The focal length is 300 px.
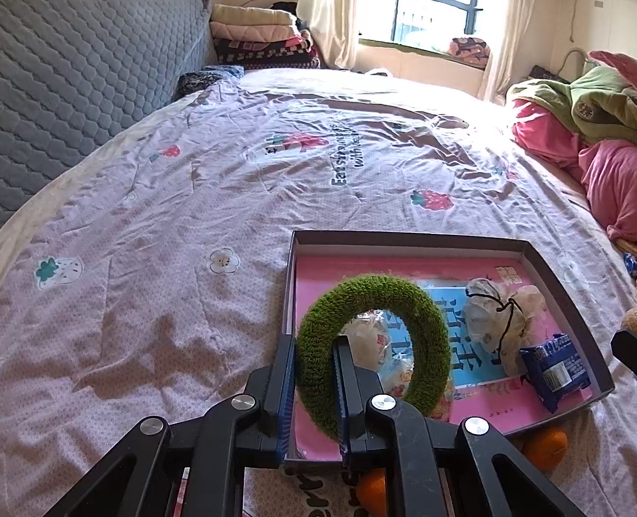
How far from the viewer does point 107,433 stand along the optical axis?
15.0cm

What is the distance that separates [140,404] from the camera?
0.606ft

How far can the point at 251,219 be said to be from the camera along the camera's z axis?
0.355 meters

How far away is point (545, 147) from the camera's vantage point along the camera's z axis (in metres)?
0.690

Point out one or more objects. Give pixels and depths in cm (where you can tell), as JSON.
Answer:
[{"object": "tray", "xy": [528, 277], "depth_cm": 31.1}, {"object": "bed", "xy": [175, 225], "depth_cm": 33.4}, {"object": "grey quilted headboard", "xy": [53, 93]}, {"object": "green fuzzy ring", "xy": [373, 352]}, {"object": "blue snack packet", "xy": [556, 371], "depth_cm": 18.2}]

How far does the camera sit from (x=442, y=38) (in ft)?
7.164

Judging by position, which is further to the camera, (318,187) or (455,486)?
(318,187)

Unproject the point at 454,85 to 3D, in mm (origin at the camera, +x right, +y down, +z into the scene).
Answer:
(1316, -1687, 2347)

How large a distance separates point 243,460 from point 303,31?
2.222m

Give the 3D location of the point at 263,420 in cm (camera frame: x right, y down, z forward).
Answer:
(-1.5, 4.5, 7.4)

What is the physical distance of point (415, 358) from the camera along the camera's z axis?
12.9 centimetres

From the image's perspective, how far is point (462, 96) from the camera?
1.214 metres

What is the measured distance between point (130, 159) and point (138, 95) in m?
0.478

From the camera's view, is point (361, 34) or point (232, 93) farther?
point (361, 34)

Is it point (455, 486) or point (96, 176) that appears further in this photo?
point (96, 176)

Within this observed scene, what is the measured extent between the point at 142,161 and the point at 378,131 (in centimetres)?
49.4

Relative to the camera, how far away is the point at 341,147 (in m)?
0.535

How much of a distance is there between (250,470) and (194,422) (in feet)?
0.406
